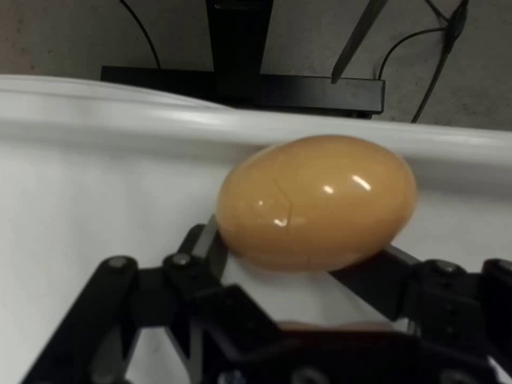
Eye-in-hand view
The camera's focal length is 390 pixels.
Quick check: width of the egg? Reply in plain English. 1.8 inches wide.
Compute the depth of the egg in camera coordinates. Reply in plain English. Roughly 4.7 inches.
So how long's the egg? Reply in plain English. Somewhere around 2.5 inches.
